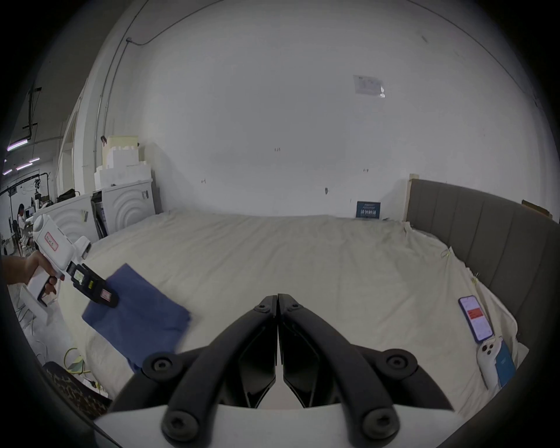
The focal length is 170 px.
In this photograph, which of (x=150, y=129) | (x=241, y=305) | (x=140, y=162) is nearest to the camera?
(x=241, y=305)

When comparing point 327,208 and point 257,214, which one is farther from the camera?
point 257,214

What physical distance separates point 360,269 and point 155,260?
75.2 cm

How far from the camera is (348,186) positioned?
1042mm

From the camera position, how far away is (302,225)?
911 mm

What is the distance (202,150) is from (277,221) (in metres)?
0.88

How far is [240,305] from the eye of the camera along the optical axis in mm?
364

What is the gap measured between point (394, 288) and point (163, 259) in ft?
2.62

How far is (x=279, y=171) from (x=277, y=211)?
0.29 meters

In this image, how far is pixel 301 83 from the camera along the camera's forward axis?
2.874ft

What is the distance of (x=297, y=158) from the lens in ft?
3.47

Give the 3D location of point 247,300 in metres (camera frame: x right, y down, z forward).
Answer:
(-0.083, 0.191, 0.382)

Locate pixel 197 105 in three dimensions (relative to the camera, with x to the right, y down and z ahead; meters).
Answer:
(-0.715, -1.026, 1.063)

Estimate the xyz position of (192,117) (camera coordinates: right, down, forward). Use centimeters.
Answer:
(-75.4, -92.4, 110.5)

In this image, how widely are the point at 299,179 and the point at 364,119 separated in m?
0.63

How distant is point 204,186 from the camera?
1.27 m

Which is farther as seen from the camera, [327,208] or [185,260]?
[327,208]

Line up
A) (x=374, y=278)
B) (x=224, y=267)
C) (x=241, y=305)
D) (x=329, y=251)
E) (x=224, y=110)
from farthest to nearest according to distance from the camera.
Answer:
(x=224, y=110) → (x=329, y=251) → (x=224, y=267) → (x=374, y=278) → (x=241, y=305)

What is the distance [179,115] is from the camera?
1.12 metres

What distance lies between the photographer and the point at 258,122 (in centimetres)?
103.1

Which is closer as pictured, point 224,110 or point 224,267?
point 224,267

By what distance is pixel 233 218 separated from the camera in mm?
1086

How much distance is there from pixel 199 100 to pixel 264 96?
597 millimetres
